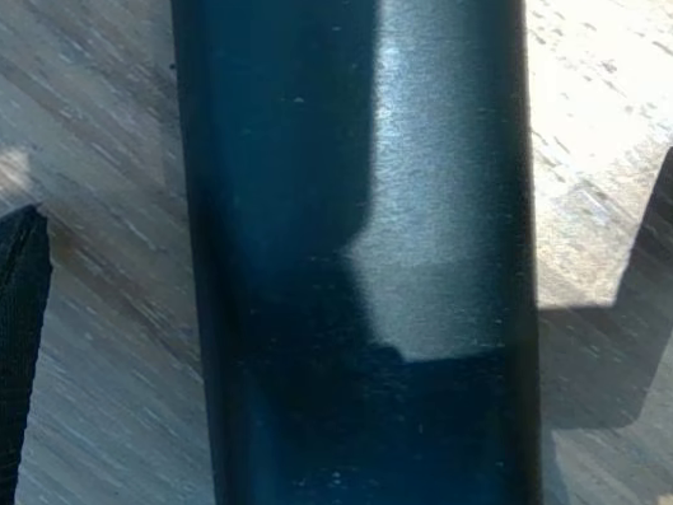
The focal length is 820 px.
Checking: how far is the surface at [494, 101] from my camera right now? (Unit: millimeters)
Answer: The camera is 108 mm from the surface at [494, 101].
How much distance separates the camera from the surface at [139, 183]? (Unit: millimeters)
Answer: Estimated at 136 mm.
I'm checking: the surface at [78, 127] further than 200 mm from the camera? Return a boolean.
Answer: False
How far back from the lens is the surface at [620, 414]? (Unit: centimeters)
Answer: It's about 14.0 cm away.
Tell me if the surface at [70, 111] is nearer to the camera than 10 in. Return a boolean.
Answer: True
